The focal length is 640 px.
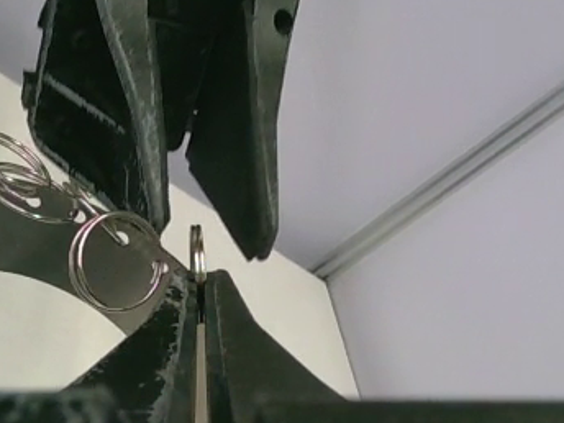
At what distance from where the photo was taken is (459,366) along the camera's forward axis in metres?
0.86

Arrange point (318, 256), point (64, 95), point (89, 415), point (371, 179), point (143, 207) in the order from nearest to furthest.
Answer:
point (89, 415) < point (143, 207) < point (64, 95) < point (371, 179) < point (318, 256)

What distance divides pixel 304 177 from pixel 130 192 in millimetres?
813

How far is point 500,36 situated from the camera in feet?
2.90

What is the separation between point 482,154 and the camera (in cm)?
99.7

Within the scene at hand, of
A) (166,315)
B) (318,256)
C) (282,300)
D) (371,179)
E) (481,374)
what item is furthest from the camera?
(318,256)

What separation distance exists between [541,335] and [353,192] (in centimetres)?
34.6

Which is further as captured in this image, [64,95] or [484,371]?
[484,371]

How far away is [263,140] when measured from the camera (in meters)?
0.20

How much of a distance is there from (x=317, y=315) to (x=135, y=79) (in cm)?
82.2

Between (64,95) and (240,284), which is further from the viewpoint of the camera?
(240,284)

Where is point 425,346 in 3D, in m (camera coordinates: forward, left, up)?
(0.912, -0.196, -0.187)

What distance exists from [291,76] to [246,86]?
67.3 centimetres

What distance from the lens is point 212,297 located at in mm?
123

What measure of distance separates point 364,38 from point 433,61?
108mm

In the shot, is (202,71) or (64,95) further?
(202,71)

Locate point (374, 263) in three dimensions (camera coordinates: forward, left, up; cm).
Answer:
(105.4, -14.6, -8.3)

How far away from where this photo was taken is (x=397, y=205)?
1.05m

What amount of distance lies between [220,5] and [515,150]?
831mm

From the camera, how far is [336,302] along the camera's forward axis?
3.502ft

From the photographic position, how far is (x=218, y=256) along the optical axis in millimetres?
852

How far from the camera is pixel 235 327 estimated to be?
4.19 inches

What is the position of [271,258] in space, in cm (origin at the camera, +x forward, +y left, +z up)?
(97.1, 1.8, -7.0)
